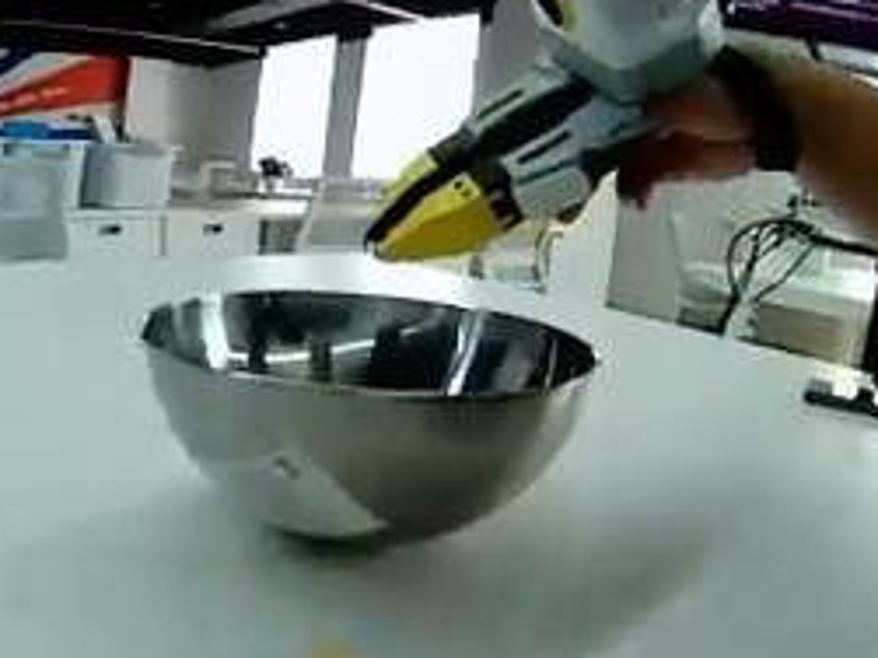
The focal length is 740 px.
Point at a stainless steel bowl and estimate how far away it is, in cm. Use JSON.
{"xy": [344, 411], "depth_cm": 23.0}
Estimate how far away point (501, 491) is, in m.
0.280
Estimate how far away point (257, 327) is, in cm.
35.1
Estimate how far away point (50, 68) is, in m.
5.425
